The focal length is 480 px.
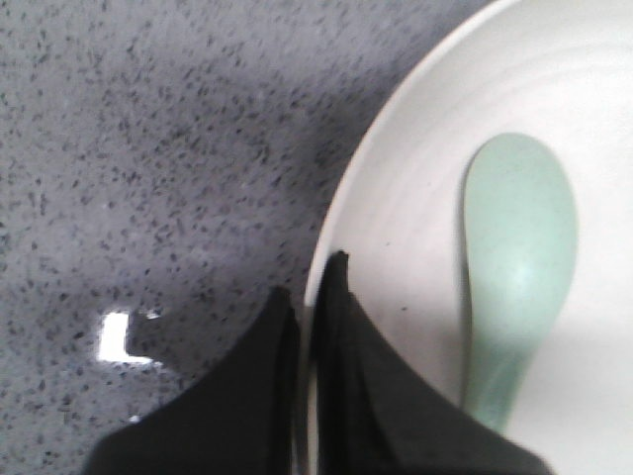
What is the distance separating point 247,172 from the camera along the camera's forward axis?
0.540ft

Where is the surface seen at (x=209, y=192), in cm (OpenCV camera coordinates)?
(-3.6, -0.8, 16.3)

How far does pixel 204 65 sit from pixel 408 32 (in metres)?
0.073

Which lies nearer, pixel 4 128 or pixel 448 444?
pixel 448 444

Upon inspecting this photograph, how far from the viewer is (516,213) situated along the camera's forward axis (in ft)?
0.556

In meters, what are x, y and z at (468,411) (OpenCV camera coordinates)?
(0.052, 0.068, 0.170)

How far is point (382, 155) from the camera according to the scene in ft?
0.488

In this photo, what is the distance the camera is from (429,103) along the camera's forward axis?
0.496ft

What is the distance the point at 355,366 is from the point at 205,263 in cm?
9.0

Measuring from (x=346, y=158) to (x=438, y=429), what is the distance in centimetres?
11.3

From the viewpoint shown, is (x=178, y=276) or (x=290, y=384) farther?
(x=178, y=276)

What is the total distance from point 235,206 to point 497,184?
0.090m

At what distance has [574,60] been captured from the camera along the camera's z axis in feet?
0.530

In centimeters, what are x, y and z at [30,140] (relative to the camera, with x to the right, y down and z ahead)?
(-9.4, -2.5, 15.9)

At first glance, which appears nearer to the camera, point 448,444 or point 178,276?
point 448,444

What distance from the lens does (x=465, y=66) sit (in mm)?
150

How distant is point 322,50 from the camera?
17.0 centimetres

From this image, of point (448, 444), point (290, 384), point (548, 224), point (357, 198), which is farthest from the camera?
point (548, 224)

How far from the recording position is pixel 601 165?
6.82 inches

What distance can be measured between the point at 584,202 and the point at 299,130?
10.5cm

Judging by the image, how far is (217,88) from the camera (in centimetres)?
16.6

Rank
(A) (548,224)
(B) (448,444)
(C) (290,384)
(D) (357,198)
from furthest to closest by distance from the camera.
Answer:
(A) (548,224), (D) (357,198), (C) (290,384), (B) (448,444)

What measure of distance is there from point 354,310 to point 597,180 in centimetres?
11.8
